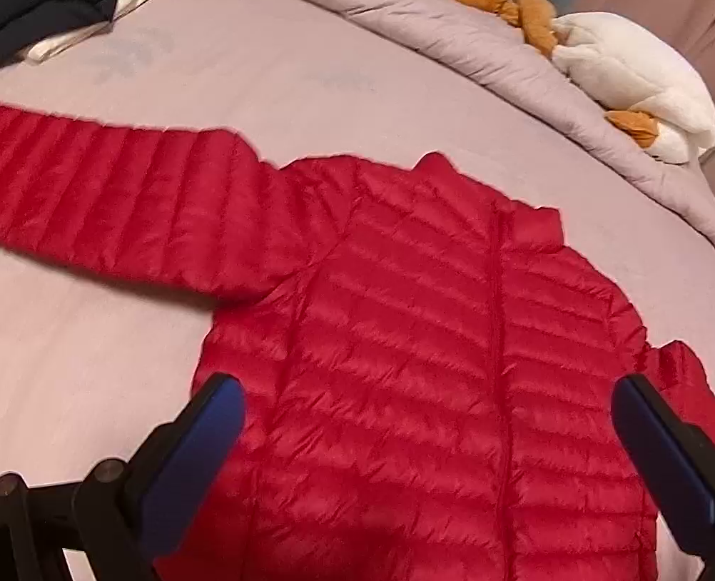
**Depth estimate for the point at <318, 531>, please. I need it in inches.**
Approximately 8.9 inches

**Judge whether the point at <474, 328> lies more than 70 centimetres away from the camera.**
No

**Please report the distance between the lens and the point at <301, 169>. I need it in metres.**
Approximately 0.379 metres

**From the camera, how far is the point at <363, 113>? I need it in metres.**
Approximately 0.522 metres

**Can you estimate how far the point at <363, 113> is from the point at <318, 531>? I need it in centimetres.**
Approximately 46.8 centimetres

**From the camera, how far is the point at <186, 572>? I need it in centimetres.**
Approximately 19.3 centimetres

